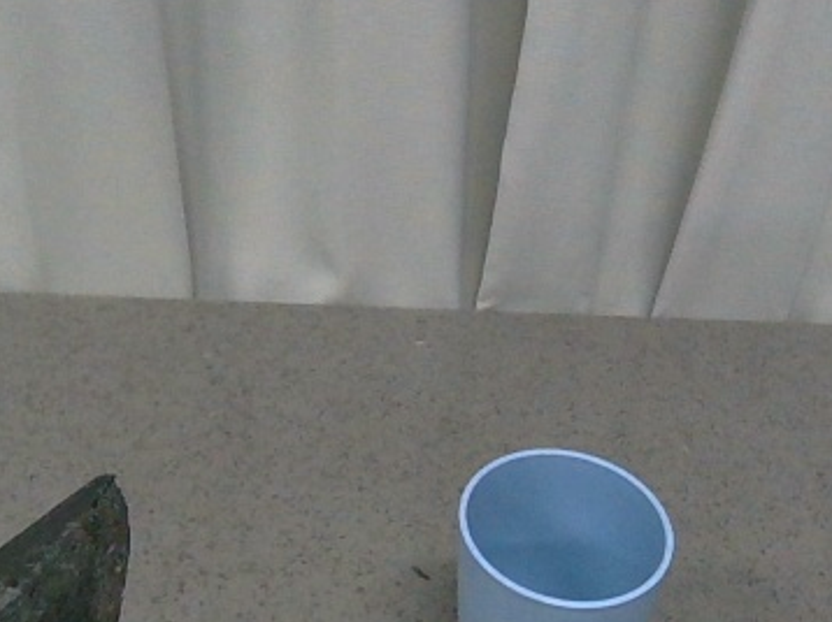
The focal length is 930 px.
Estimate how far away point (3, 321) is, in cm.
61.6
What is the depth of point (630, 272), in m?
0.663
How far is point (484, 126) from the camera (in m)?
0.605
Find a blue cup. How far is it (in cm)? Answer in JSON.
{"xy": [565, 534], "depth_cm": 39.5}
